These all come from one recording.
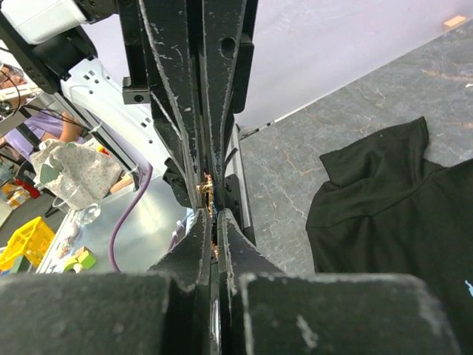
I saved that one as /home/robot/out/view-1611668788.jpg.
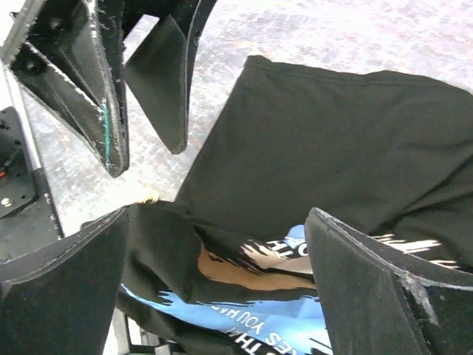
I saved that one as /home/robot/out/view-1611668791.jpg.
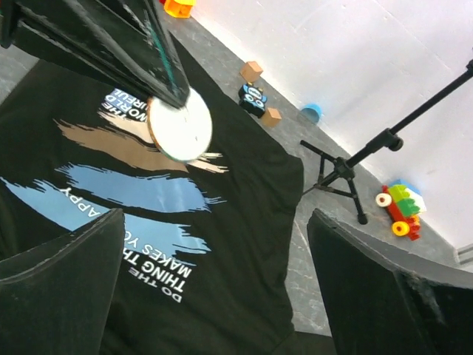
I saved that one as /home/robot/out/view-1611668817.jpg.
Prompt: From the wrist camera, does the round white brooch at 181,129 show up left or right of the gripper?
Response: left

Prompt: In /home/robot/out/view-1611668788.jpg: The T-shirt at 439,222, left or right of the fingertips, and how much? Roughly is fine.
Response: right 25 cm

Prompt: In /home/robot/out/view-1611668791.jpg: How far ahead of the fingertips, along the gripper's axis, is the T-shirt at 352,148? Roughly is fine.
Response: about 16 cm

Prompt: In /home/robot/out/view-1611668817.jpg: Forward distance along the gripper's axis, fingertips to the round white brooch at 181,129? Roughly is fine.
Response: about 4 cm

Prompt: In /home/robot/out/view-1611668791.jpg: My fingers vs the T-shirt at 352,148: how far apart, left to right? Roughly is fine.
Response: right 14 cm

